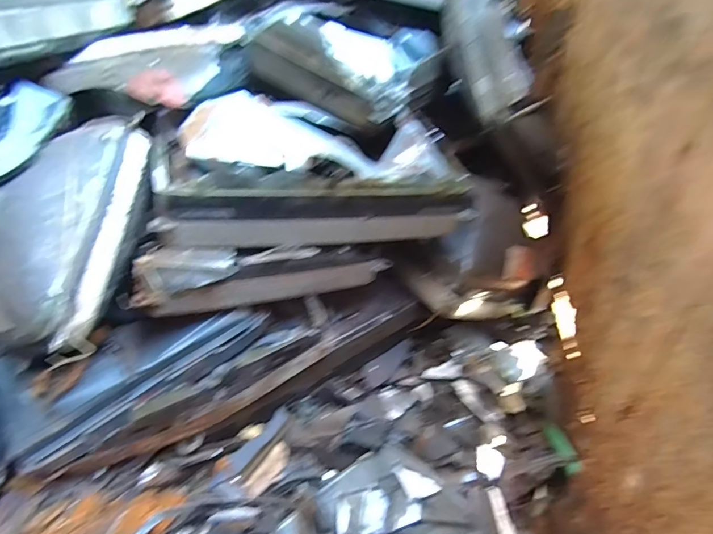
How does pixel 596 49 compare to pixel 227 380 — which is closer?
pixel 227 380

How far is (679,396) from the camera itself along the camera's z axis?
43.3 centimetres

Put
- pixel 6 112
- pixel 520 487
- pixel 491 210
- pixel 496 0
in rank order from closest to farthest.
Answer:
pixel 6 112, pixel 520 487, pixel 491 210, pixel 496 0

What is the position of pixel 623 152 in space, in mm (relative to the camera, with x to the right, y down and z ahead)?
(393, -165, 685)

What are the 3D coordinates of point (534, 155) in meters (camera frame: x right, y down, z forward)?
(0.331, -0.205, 0.855)

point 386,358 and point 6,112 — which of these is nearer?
point 6,112

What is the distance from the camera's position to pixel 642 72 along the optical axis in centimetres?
66.9

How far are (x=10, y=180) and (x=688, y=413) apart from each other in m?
0.749

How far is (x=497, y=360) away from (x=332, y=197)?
17.25 inches

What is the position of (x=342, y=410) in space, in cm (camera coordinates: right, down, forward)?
(-2.6, 23.8, 68.8)

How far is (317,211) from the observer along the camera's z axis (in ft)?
1.871

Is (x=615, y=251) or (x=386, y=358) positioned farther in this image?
(x=386, y=358)

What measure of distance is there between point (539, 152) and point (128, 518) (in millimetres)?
929

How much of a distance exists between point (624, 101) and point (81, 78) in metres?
0.816

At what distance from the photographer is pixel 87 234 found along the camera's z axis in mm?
492

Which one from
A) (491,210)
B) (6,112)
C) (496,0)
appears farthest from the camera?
(496,0)

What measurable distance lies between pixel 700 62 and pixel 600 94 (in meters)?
0.297

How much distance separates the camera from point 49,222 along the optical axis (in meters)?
0.471

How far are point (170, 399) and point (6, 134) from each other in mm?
394

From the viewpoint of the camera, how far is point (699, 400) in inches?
15.95

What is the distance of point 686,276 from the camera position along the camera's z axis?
465 millimetres

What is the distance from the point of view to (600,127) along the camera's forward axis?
2.599ft

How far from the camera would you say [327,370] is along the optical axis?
710mm
